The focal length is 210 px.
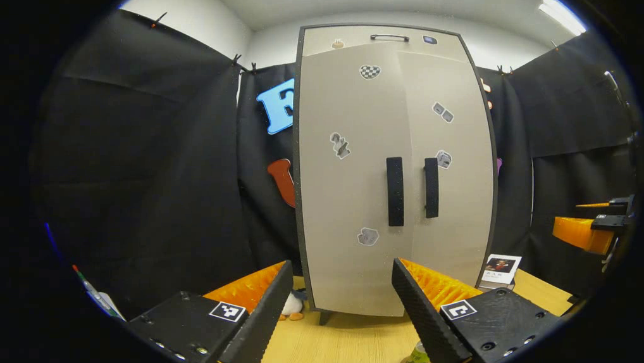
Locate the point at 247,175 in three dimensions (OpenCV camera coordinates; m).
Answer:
(-0.421, -0.033, 1.094)

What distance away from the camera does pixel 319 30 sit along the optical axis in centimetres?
44.2

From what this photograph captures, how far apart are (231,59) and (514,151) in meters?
1.79

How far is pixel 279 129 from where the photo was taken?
108.2cm

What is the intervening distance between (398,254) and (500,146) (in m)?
1.07

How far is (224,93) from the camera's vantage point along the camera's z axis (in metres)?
0.91

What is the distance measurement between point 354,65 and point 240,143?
33.87 inches

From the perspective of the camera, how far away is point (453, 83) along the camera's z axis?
15.17 inches

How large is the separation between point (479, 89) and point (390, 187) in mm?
408

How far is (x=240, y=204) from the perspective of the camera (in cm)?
104.9

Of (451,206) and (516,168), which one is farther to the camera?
(516,168)

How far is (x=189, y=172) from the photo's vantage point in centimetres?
76.1

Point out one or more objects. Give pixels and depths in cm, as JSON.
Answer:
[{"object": "cabinet", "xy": [393, 171], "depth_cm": 37.9}]

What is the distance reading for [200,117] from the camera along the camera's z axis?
2.603 feet

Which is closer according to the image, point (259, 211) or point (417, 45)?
point (417, 45)

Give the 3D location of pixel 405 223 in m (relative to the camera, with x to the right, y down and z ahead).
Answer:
(0.166, 0.098, 0.383)

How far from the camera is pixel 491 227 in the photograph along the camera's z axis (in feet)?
1.31

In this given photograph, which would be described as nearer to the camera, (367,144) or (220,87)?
(367,144)
